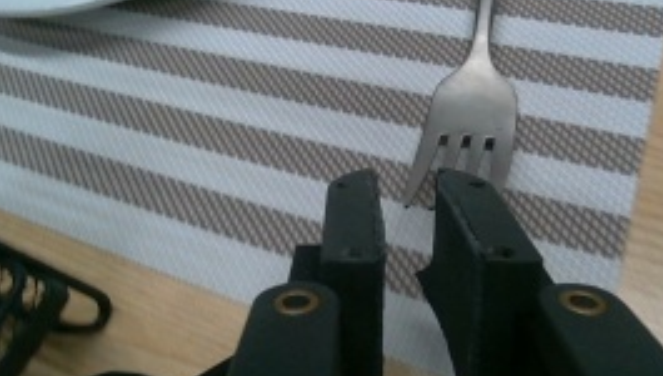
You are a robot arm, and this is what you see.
### Distance from camera: which is greater, the striped mat seen at [206, 124] or the fork seen at [474, 109]? Reply in plain English.
From the camera's viewpoint, the farther of the striped mat seen at [206, 124] and the fork seen at [474, 109] is the striped mat.

### Distance from camera: which is greater, pixel [556, 99] or pixel [479, 191]? Reply in plain English.
From the camera's viewpoint, the farther of pixel [556, 99] and pixel [479, 191] is pixel [556, 99].

### Distance from camera: which is greater, pixel [419, 36] or pixel [624, 76]? Reply in plain English.
From the camera's viewpoint, the farther of pixel [419, 36] and pixel [624, 76] is pixel [419, 36].

### Camera-to-pixel [293, 241] range? A rough figure will do. Reply in plain English.
The photo places pixel [293, 241] at a depth of 6 in.

### Work out how far pixel [121, 234] is from the camera's viewpoint. A rough figure will do. Reply in plain English.
In camera coordinates, pixel [121, 234] has a depth of 6 in.

### Find the real distance, not the image one, between pixel [293, 241] and the striped mat seen at [206, 124]. A rough figure will do. Reply in plain English.
The segment joining pixel [293, 241] and the striped mat seen at [206, 124] has a length of 2 in.

